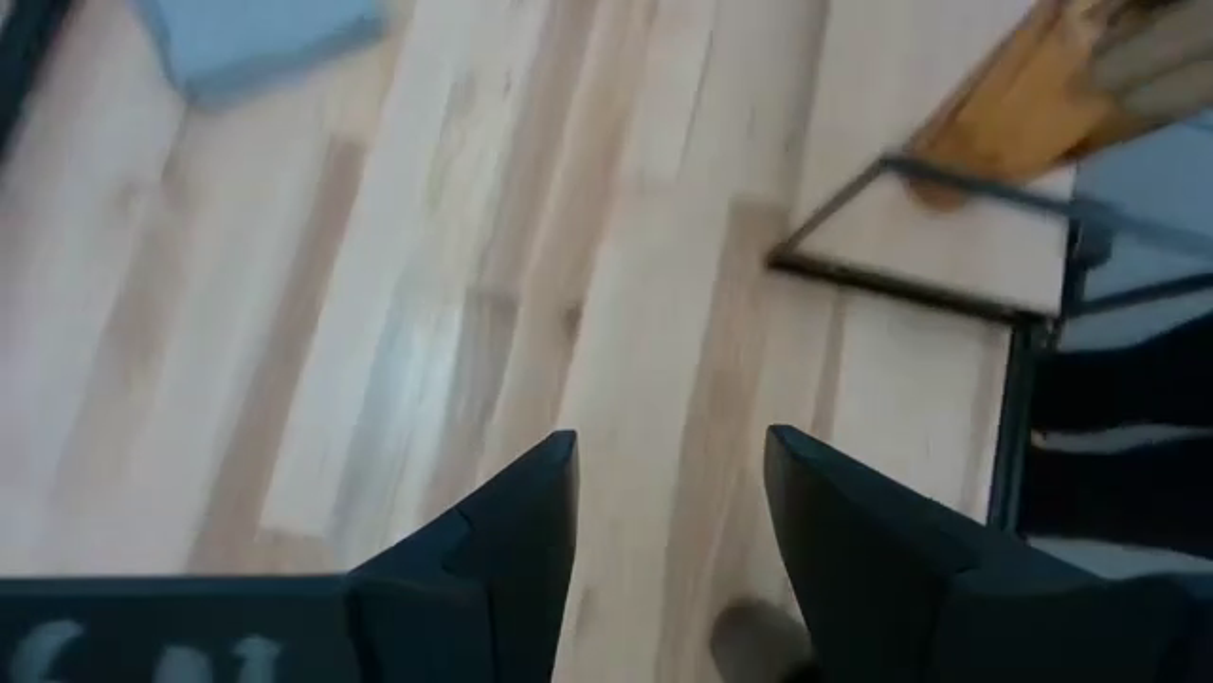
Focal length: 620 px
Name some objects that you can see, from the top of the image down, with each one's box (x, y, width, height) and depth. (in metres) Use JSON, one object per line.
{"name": "blue cloth", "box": [135, 0, 252, 106], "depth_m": 0.415}
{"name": "black wire rack", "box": [768, 152, 445, 379], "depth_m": 0.444}

